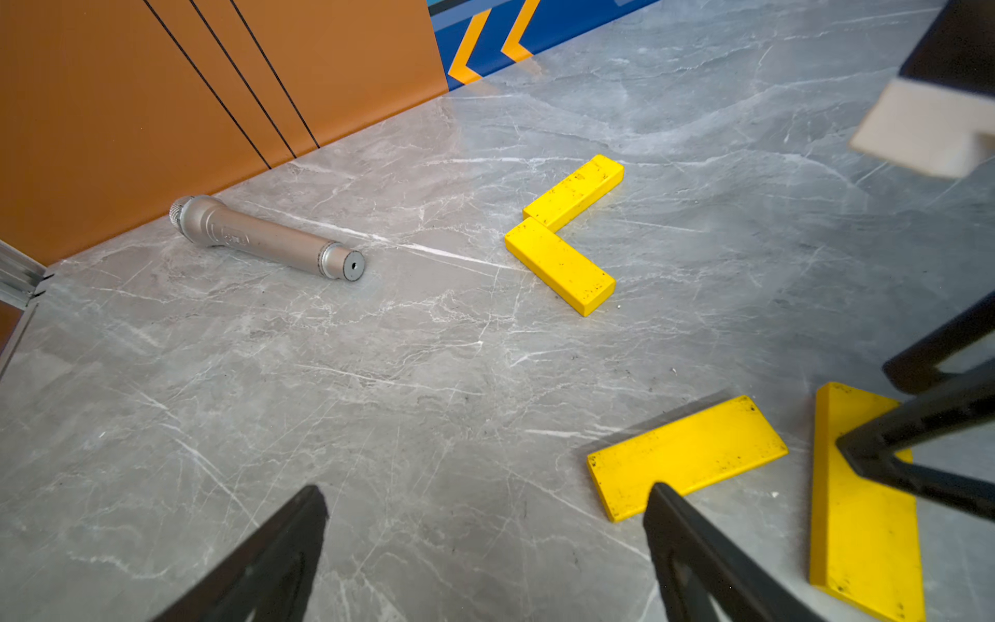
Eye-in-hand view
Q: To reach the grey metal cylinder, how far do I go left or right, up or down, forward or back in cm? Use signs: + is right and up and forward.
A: [-27.1, +0.0, +27.4]
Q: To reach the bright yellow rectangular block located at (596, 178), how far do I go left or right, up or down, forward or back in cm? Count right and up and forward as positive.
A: [+9.3, +4.4, +24.8]
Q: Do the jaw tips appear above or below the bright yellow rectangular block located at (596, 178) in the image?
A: below
